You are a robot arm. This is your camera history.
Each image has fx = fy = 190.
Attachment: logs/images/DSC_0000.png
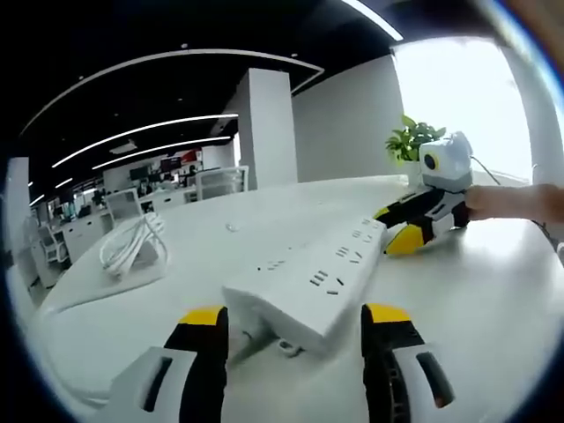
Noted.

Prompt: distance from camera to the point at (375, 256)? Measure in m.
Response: around 0.180 metres

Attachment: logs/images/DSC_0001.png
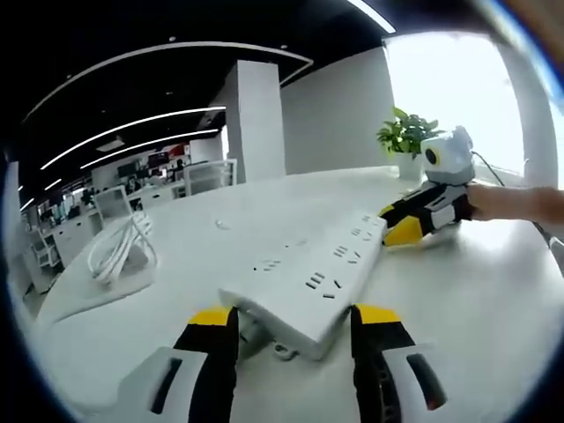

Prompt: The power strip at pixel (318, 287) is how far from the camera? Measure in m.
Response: around 0.120 metres

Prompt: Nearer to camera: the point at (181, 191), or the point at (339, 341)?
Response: the point at (339, 341)

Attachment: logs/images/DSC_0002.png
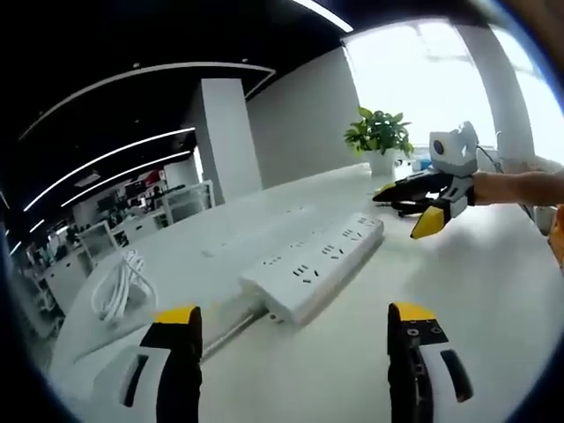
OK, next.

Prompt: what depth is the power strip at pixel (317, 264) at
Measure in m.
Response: around 0.187 metres

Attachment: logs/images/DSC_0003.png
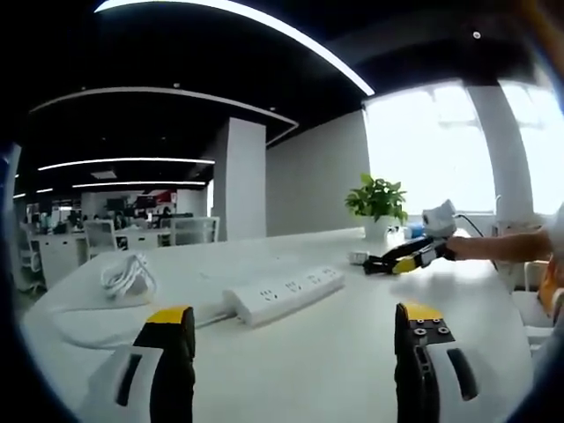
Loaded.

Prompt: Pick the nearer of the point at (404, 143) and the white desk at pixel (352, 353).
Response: the white desk at pixel (352, 353)

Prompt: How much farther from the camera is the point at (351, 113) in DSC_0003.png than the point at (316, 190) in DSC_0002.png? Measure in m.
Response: 1.757 metres

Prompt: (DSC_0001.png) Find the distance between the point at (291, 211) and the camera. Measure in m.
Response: around 0.385 metres

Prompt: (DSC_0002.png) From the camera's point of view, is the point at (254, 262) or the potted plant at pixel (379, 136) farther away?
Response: the potted plant at pixel (379, 136)

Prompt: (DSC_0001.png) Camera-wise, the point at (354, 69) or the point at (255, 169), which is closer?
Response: the point at (354, 69)

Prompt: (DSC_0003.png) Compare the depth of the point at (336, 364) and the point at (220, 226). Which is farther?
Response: the point at (220, 226)

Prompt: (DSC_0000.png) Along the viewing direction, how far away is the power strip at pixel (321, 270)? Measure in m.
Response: around 0.140 metres

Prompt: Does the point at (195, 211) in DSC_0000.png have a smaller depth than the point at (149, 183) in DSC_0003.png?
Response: yes

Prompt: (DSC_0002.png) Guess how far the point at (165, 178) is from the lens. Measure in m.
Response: around 4.316 metres

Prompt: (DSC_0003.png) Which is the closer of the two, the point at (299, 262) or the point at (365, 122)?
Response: the point at (299, 262)

